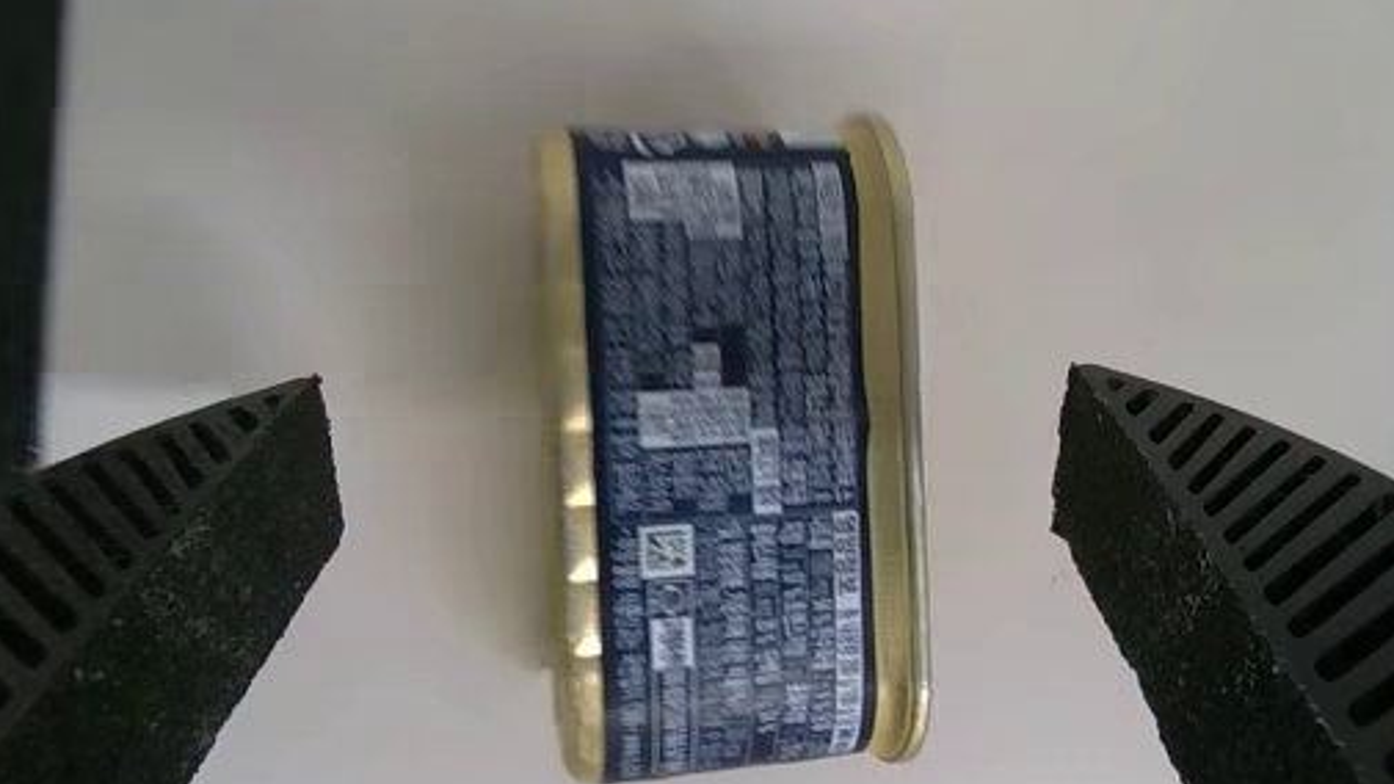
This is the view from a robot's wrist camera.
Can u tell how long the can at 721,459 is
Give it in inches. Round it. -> About 3 in
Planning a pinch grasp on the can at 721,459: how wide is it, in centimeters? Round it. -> About 5 cm
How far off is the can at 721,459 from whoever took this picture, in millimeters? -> About 140 mm
